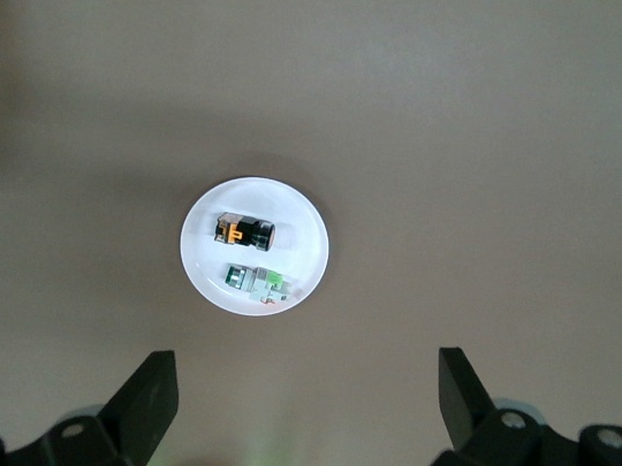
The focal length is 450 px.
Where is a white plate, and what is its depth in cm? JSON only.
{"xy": [202, 256], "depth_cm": 56.3}
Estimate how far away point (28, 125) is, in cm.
51.7
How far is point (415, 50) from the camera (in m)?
0.526
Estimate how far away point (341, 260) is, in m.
0.586
